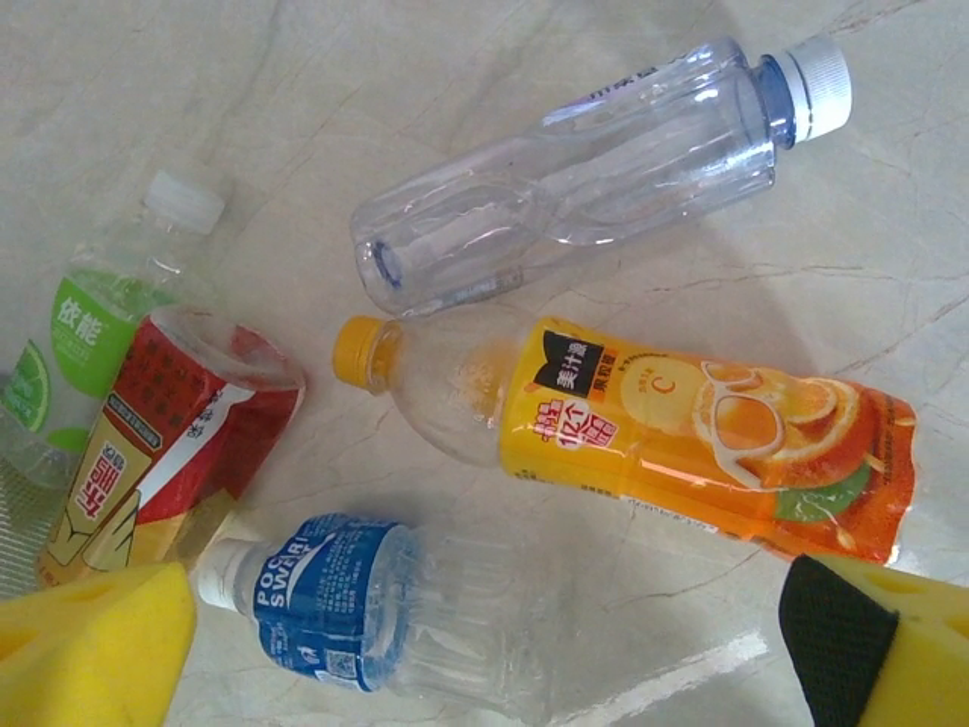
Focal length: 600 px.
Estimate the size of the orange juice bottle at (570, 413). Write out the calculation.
Actual size: about 20.1 cm
Endpoints: (334, 362), (912, 489)
Size in pixels = sqrt((912 - 334)^2 + (489 - 362)^2) = 592 px
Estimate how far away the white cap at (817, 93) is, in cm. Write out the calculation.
Actual size: about 3.0 cm
Endpoints: (805, 42), (827, 130)
Size in pixels = sqrt((827 - 805)^2 + (130 - 42)^2) = 91 px
Depth = focal length * actual size / size in pixels = 600 * 3.0 / 91 = 19.8 cm
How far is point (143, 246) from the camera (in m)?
0.28
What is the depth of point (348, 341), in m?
0.24
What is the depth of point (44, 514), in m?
0.30
